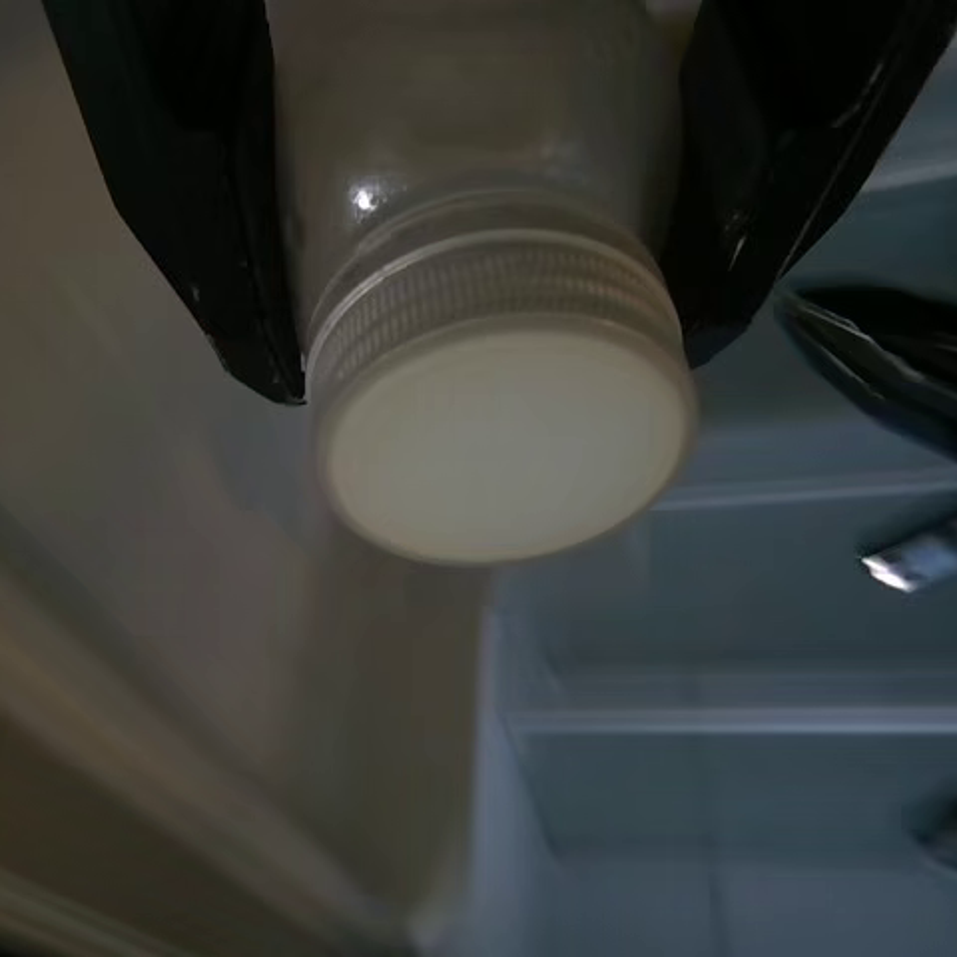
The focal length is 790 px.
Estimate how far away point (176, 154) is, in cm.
6.4
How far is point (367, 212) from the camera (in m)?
0.07
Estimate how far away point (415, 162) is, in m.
0.07
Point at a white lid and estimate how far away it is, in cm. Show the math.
Position in the image: (503, 383)
Edges: (320, 413), (690, 382)
Size in pixels = sqrt((690 - 320)^2 + (413 - 382)^2) = 371 px
Real size ≈ 3.2 cm
Depth = focal length * real size / size in pixels = 790 * 3.2 / 371 = 6.8 cm
